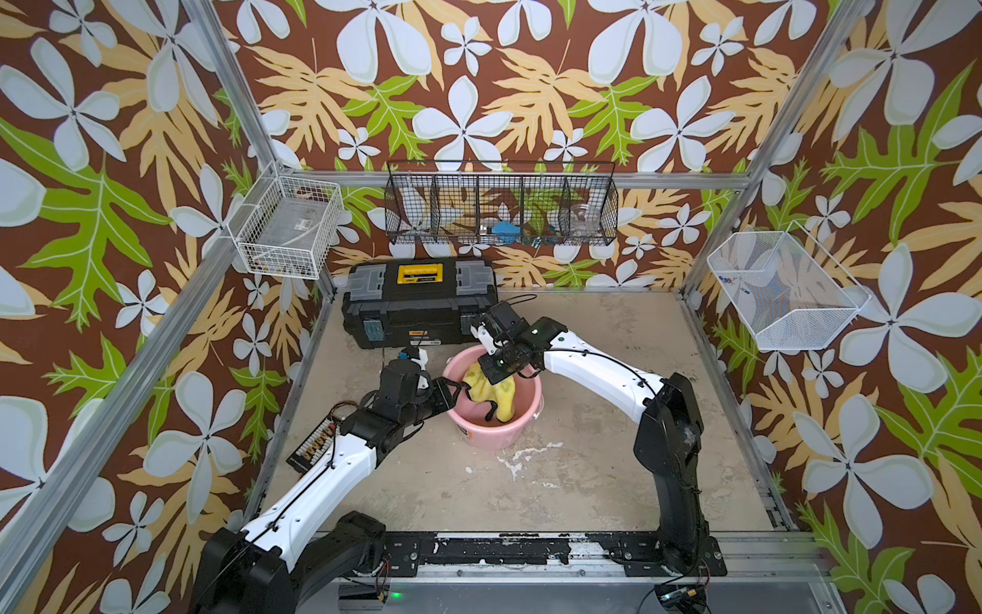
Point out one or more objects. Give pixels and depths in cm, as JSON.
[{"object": "black plastic toolbox", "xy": [411, 300], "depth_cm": 96.6}, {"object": "black base rail", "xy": [394, 554], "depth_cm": 75.2}, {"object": "blue object in black basket", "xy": [507, 231], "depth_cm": 96.3}]
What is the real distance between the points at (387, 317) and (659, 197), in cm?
79.3
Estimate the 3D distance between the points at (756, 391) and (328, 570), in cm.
101.4
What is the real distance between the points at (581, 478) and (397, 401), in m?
0.49
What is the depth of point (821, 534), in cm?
76.0
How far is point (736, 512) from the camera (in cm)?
82.2
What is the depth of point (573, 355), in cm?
58.9
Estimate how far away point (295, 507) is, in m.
0.46
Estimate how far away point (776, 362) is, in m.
0.88
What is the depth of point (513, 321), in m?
0.69
